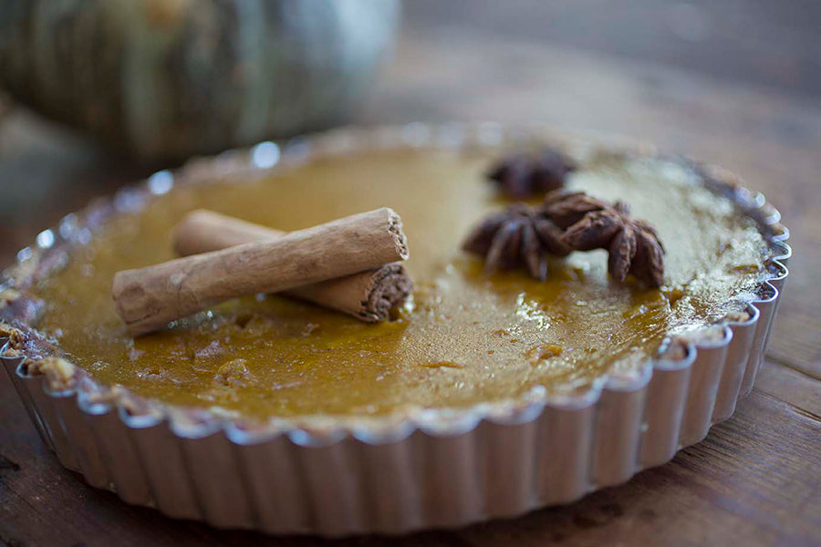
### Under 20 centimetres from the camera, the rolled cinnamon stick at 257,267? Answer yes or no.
no

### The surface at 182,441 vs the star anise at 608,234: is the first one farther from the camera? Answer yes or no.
no

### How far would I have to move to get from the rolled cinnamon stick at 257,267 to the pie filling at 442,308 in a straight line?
Close to 4.8 centimetres.

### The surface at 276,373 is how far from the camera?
It's about 28.4 centimetres away.

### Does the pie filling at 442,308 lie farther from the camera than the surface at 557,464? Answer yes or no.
yes

